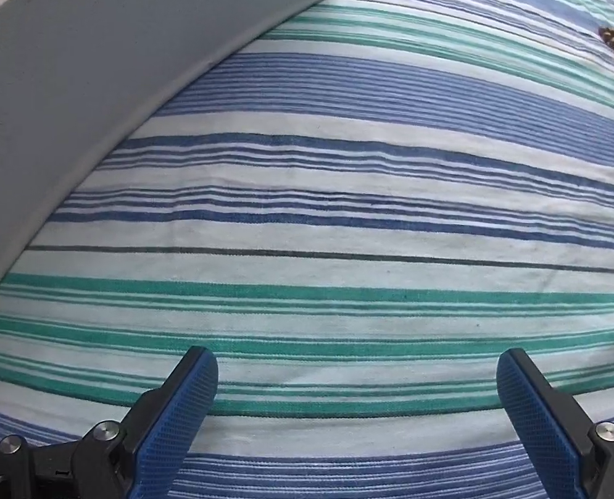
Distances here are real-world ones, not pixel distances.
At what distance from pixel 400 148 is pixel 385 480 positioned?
13.9cm

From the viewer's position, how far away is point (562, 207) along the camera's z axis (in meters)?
0.159

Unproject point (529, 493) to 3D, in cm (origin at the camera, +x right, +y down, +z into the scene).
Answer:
(7.9, 9.2, 10.2)

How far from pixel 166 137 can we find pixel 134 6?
65mm

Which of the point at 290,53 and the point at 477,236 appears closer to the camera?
the point at 477,236

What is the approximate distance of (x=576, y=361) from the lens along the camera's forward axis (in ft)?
0.408

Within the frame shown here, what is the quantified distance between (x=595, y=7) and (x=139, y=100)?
1.752 ft

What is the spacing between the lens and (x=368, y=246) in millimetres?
146

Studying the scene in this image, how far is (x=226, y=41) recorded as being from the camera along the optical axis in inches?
7.25

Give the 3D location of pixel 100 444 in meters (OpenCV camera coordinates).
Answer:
(-0.047, 0.043, 0.068)

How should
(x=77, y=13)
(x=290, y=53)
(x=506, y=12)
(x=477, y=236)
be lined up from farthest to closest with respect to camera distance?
(x=506, y=12), (x=290, y=53), (x=477, y=236), (x=77, y=13)

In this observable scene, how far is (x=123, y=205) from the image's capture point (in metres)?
0.151

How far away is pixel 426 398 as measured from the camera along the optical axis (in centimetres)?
12.0

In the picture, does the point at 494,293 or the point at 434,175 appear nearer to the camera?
the point at 494,293

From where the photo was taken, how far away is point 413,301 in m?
0.136

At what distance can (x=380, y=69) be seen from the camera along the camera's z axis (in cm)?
19.7

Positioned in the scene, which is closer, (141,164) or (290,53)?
(141,164)

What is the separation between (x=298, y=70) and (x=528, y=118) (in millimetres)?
136

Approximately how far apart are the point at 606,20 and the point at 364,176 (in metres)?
0.446

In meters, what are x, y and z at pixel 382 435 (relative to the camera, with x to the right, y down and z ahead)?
(0.024, 0.062, 0.115)

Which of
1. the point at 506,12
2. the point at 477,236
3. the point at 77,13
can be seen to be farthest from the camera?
the point at 506,12

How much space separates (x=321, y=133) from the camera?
17.1 cm

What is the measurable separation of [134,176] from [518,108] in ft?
0.694
